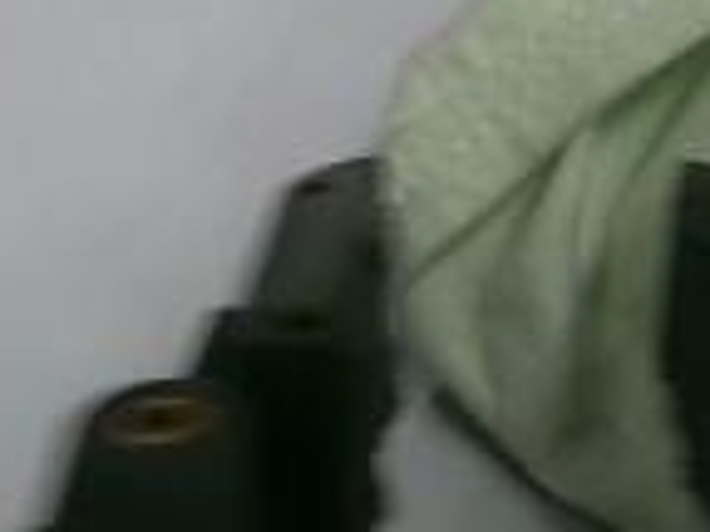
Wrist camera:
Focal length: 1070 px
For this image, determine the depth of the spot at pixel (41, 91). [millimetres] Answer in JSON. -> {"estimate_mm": 148}
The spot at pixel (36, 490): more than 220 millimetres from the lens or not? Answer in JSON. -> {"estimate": false}
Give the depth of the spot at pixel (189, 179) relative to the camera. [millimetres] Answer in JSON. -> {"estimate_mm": 138}
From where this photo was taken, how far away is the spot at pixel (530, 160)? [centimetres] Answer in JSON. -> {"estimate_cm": 9.5}
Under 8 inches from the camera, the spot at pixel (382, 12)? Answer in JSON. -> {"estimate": true}
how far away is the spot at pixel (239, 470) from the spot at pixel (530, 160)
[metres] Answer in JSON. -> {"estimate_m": 0.042}
